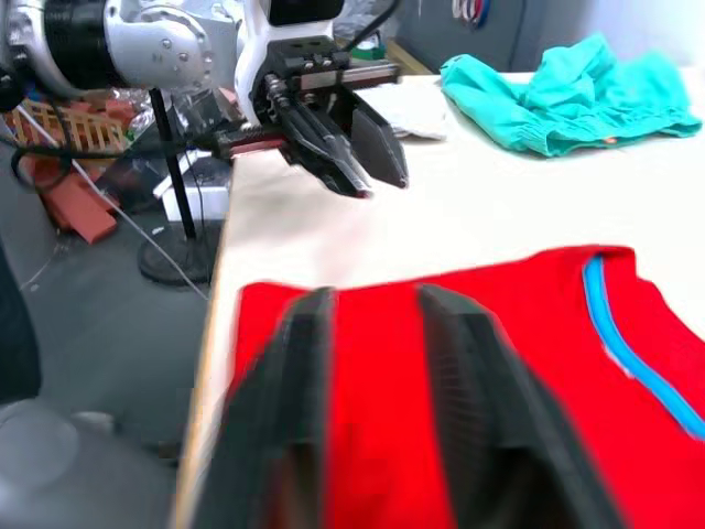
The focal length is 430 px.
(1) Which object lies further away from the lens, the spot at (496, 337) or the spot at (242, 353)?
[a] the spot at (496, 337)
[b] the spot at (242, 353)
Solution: [b] the spot at (242, 353)
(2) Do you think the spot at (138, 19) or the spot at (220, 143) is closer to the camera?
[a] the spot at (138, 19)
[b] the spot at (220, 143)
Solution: [b] the spot at (220, 143)
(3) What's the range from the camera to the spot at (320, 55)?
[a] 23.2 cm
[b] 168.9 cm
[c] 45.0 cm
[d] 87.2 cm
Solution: [a] 23.2 cm
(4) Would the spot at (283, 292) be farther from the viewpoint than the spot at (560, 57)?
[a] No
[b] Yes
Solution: [a] No
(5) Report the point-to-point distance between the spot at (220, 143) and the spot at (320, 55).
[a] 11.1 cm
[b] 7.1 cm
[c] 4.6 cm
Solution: [b] 7.1 cm
